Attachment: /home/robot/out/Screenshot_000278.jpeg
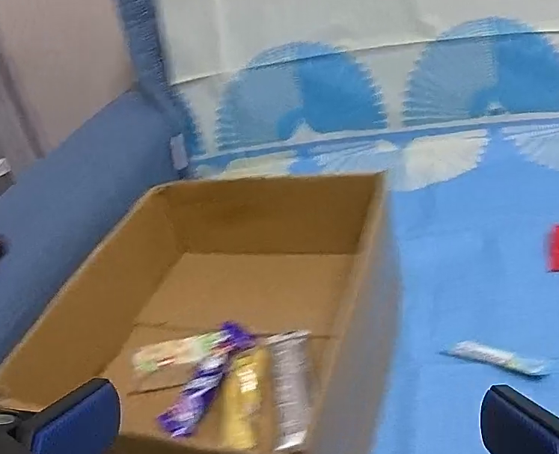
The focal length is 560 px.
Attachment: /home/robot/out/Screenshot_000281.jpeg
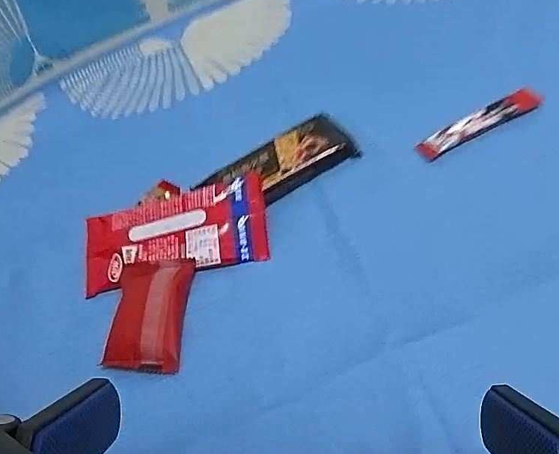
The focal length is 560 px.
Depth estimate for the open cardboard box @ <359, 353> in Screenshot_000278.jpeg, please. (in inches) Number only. 16.2
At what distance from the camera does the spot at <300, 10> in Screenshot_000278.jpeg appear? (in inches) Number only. 32.3
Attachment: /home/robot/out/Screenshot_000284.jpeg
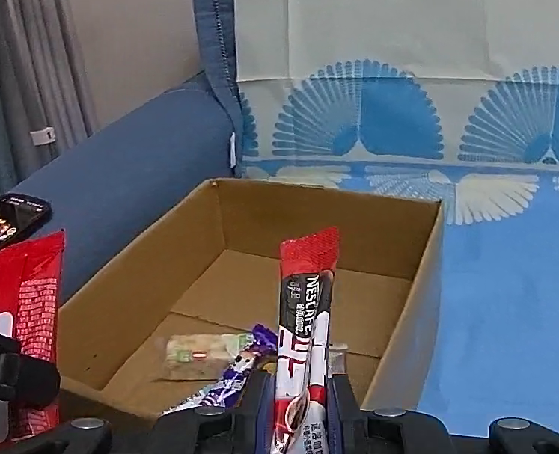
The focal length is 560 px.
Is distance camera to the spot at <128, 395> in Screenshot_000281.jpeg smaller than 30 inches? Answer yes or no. yes
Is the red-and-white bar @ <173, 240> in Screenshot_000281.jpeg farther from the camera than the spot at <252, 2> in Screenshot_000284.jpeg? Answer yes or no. no
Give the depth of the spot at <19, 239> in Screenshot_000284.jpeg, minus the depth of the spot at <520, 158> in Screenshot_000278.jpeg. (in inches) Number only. -9.0
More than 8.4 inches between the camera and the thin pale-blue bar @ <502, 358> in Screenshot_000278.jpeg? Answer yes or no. yes
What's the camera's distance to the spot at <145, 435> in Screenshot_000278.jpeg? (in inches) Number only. 13.3
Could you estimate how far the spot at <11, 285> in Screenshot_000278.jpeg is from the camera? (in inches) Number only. 20.9
